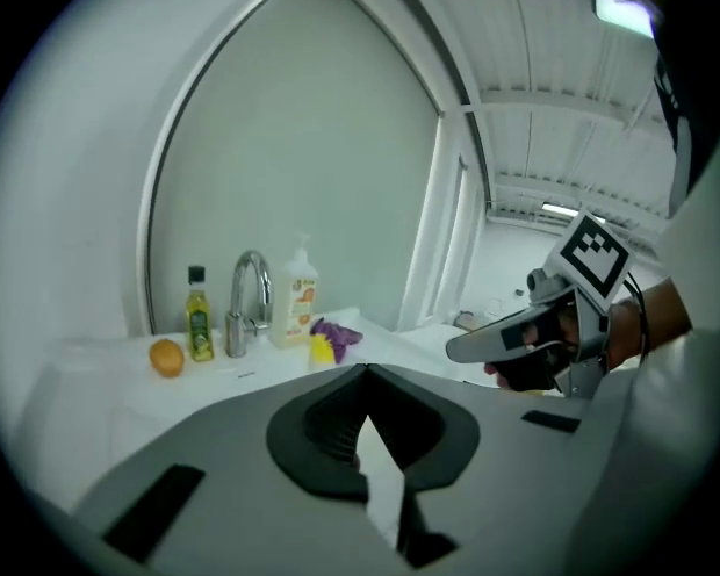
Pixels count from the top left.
* **sensor-to-point (484, 195) distance:** 9.8ft
* **depth reading for point (438, 304):** 8.0ft
* **estimated 3D distance, point (484, 195) to point (513, 247):** 5.0ft
* **depth reading for point (376, 146):** 2.6ft
* **point (261, 151) depth estimate:** 1.4ft
